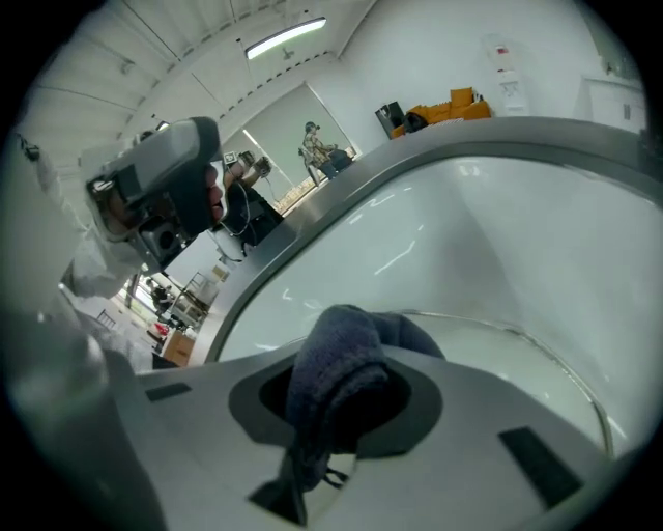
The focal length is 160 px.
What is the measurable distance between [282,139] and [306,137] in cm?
50.5

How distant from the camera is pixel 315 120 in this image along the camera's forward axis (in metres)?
2.599

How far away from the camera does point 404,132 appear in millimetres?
2167

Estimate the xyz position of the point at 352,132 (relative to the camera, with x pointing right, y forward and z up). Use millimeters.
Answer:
(301, 2836, 2904)

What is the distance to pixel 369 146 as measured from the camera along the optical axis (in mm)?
3057

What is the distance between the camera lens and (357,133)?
9.387 feet

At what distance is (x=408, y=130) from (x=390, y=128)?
0.732 m

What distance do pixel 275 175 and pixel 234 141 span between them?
3.813 feet

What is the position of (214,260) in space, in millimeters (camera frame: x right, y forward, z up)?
(-3001, 3210, 85)

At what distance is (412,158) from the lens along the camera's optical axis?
0.426ft

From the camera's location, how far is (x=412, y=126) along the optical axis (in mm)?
1915

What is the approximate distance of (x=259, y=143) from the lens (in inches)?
101.71

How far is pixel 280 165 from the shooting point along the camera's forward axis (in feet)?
9.716

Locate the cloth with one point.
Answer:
[337,372]
